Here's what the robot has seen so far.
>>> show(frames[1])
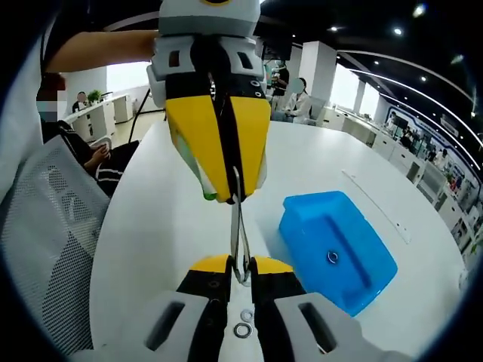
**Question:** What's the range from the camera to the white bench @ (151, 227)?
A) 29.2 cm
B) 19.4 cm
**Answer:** B) 19.4 cm

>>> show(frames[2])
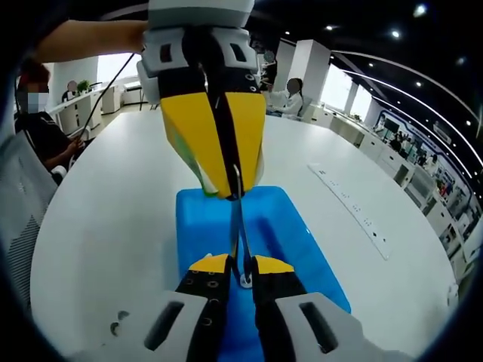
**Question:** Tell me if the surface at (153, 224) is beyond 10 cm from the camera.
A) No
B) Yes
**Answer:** B) Yes

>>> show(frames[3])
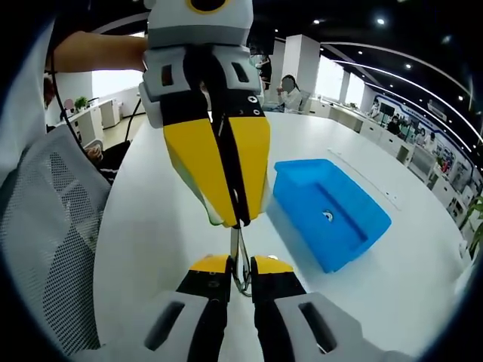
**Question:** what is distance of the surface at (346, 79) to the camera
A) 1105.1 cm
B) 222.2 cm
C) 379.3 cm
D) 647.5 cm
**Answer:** C) 379.3 cm

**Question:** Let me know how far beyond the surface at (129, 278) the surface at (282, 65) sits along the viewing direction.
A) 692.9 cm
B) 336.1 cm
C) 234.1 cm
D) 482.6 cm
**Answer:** B) 336.1 cm

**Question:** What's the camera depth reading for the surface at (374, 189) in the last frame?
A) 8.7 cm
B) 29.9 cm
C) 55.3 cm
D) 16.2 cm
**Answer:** B) 29.9 cm

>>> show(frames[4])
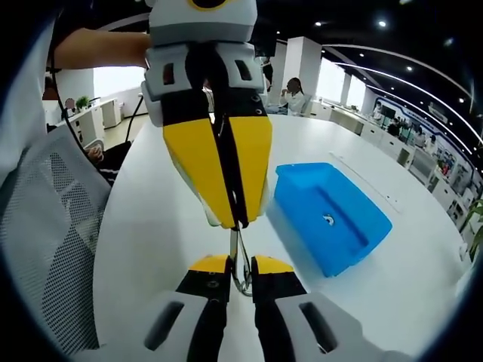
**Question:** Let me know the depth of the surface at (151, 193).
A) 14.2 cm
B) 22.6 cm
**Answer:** B) 22.6 cm

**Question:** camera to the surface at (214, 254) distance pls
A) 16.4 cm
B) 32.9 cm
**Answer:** A) 16.4 cm

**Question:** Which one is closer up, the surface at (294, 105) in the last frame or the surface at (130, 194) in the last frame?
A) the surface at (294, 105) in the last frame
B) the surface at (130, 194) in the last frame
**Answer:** B) the surface at (130, 194) in the last frame

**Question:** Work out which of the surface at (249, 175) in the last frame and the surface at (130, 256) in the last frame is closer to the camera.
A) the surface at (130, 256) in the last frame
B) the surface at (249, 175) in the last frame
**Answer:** B) the surface at (249, 175) in the last frame

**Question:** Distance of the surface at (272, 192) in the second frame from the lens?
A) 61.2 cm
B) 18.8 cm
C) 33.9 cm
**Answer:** B) 18.8 cm

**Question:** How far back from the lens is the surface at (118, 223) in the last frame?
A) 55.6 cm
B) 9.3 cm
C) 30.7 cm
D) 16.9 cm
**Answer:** D) 16.9 cm

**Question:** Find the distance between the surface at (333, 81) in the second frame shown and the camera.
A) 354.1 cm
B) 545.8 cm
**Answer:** A) 354.1 cm

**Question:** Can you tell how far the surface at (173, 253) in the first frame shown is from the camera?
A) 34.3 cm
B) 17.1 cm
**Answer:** B) 17.1 cm

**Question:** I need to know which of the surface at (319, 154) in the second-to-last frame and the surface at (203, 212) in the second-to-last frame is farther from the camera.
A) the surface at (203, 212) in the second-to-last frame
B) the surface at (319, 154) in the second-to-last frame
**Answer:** B) the surface at (319, 154) in the second-to-last frame

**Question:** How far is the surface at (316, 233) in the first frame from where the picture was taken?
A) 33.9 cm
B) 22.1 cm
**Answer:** B) 22.1 cm

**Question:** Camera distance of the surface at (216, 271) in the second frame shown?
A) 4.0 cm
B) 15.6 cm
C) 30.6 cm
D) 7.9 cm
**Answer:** D) 7.9 cm

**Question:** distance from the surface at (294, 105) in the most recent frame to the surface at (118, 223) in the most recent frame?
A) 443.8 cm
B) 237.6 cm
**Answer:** B) 237.6 cm

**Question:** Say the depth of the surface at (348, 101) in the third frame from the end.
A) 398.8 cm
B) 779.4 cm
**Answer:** A) 398.8 cm

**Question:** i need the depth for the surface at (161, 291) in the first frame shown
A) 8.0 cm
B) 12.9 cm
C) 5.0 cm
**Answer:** B) 12.9 cm

